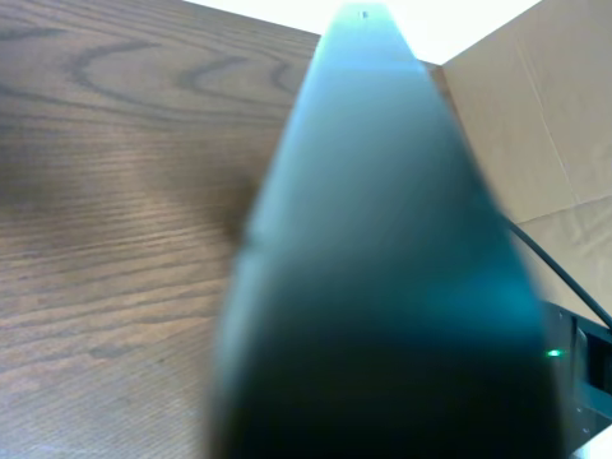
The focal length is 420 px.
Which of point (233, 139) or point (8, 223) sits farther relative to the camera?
point (233, 139)

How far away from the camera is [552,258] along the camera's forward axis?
84.3 cm

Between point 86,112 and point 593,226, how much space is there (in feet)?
2.854

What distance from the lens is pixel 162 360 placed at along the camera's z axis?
0.358 m

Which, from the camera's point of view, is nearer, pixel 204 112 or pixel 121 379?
pixel 121 379

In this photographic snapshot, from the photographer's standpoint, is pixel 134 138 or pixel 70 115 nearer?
pixel 70 115

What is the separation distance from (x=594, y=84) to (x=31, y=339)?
0.921 metres

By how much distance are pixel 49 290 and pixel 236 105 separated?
278 mm

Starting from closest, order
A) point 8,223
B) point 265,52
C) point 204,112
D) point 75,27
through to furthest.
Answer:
1. point 8,223
2. point 75,27
3. point 204,112
4. point 265,52

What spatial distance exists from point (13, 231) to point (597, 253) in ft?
3.028

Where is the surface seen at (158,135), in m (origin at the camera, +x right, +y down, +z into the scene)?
(-0.141, -0.091, 0.418)

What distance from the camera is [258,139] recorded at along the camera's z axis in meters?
0.501

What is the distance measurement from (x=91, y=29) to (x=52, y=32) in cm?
3.4

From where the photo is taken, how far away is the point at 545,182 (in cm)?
82.7

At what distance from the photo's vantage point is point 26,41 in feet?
1.197

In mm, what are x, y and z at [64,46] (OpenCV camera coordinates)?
(-211, -161, 384)

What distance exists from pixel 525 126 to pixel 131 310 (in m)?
0.824

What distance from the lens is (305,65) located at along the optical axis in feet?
1.978

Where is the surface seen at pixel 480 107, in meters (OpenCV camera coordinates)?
(0.391, -0.274, 0.893)

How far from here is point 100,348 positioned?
1.096 feet

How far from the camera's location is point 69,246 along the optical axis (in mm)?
341

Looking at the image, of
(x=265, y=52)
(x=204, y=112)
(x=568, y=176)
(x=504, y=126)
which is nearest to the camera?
(x=204, y=112)

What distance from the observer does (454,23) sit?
762mm
